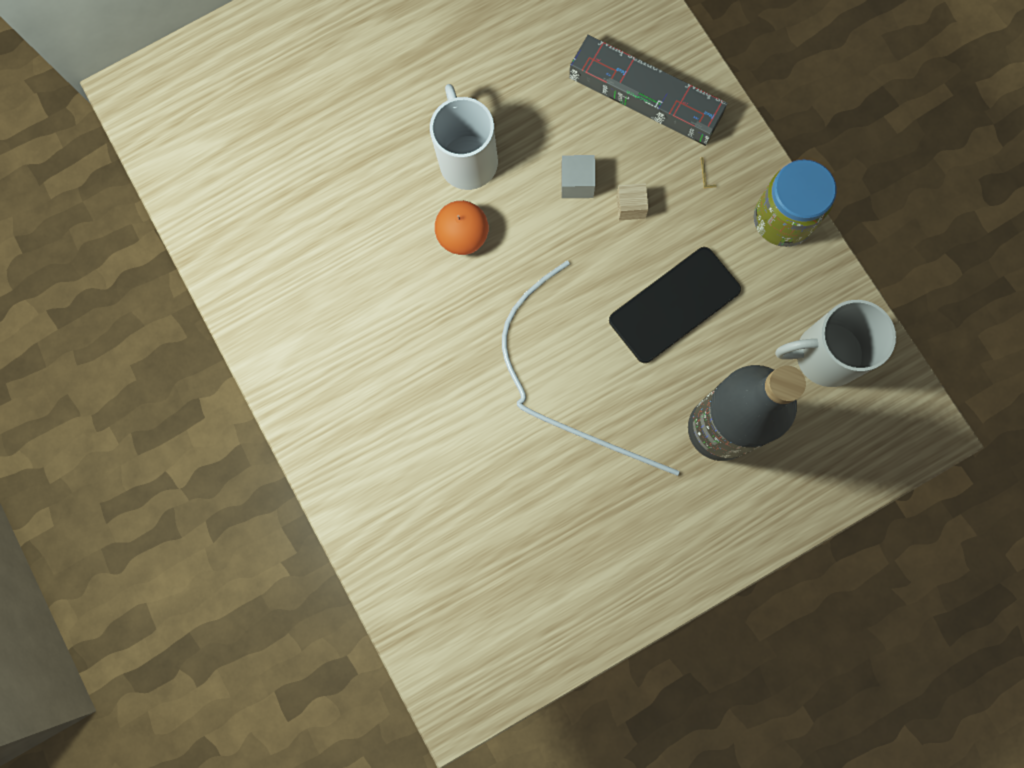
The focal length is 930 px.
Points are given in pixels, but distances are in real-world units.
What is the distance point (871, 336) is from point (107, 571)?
147.6 cm

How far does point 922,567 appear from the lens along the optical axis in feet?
5.77

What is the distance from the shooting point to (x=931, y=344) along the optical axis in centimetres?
183.1

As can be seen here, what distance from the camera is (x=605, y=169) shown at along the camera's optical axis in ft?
3.71

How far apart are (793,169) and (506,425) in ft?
1.40

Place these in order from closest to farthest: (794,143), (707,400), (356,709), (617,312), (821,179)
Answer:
(707,400), (821,179), (617,312), (356,709), (794,143)

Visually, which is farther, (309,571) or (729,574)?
(309,571)

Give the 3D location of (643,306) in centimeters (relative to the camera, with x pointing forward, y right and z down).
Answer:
(109.3, 15.4, -9.1)

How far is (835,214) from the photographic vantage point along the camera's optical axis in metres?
1.88

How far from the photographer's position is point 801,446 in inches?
41.99

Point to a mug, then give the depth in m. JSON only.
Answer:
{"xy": [464, 136], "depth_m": 1.142}

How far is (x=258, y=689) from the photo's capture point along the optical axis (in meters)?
1.76

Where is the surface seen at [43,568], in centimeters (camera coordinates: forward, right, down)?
(181.8, -91.3, 36.0)

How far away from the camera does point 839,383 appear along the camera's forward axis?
1.05 metres

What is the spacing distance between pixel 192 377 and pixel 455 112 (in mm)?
1028

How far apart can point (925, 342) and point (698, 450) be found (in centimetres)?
98.7

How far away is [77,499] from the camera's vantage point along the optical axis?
1838 millimetres
